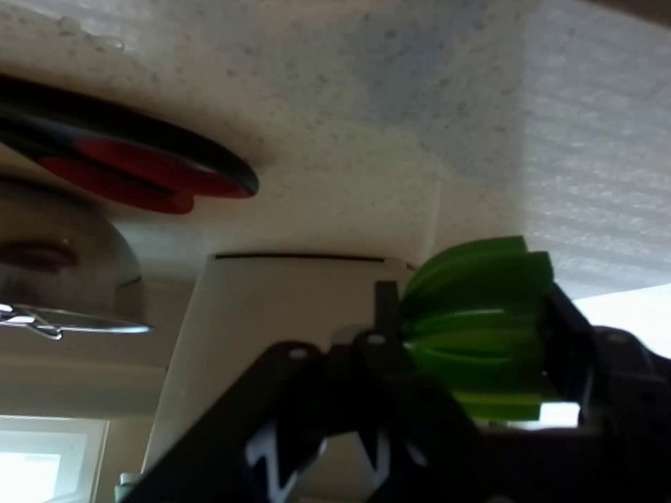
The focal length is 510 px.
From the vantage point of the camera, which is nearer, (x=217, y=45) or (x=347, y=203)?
(x=217, y=45)

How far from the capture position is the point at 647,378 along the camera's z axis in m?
0.099

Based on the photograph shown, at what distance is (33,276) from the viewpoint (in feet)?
0.904

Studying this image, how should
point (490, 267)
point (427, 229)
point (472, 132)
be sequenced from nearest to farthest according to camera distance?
1. point (490, 267)
2. point (472, 132)
3. point (427, 229)

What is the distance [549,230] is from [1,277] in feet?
0.978

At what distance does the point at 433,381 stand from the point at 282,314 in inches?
11.61

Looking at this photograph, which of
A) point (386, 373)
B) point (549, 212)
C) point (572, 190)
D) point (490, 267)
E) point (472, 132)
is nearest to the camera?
point (386, 373)

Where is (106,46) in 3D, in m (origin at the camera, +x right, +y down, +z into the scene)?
(-0.072, -0.065, 0.168)

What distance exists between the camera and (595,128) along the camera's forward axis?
18.7 centimetres

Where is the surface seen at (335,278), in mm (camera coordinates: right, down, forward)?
(0, 21, 402)

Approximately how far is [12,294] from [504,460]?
0.262 m

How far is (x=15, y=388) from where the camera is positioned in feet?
2.118

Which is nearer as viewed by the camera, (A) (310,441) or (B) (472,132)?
(A) (310,441)

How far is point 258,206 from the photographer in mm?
307

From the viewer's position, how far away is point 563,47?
0.477ft

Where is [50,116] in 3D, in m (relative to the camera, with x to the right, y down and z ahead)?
(-0.104, -0.050, 0.196)

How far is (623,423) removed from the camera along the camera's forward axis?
85 millimetres

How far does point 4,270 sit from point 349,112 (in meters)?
0.196

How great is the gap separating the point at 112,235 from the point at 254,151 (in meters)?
0.143

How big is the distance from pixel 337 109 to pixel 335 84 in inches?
0.66

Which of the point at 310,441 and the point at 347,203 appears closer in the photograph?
the point at 310,441

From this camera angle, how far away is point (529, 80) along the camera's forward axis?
16.3 centimetres

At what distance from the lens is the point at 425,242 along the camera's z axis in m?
0.354
